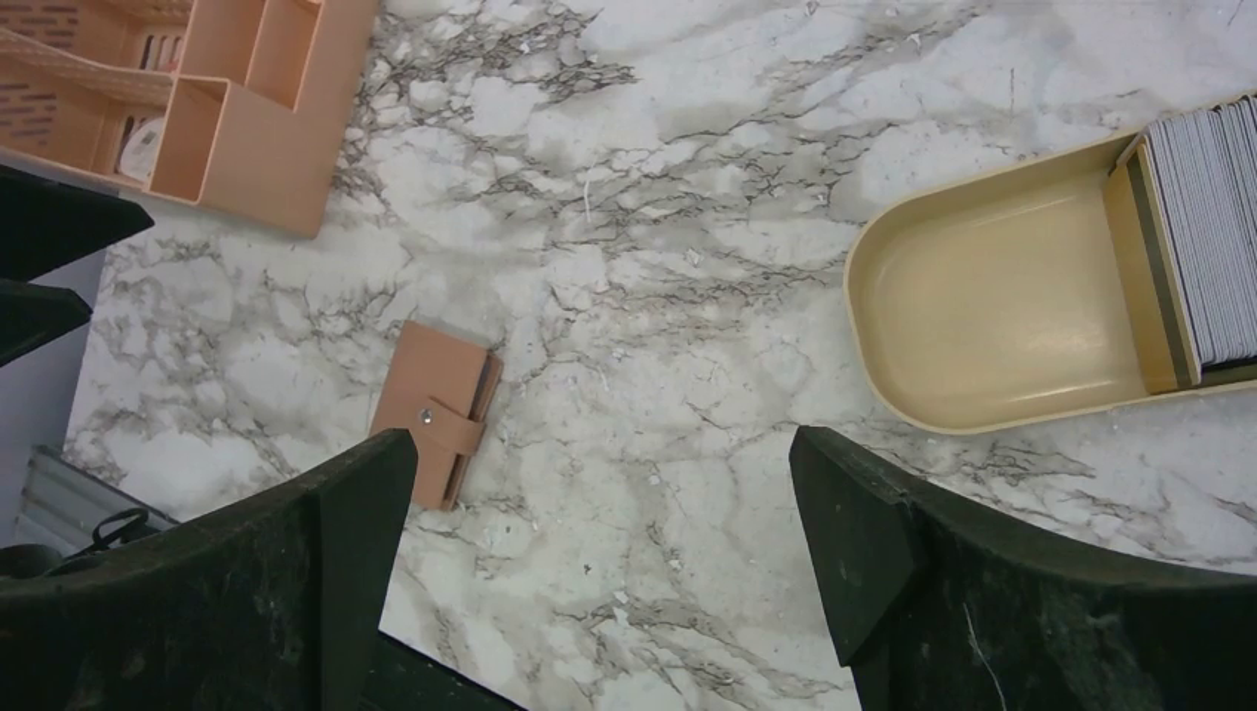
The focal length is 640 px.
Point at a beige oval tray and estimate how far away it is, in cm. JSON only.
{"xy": [983, 282], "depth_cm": 28.8}
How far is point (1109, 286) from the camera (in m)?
0.27
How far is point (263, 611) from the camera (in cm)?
8.6
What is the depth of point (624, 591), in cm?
35.2
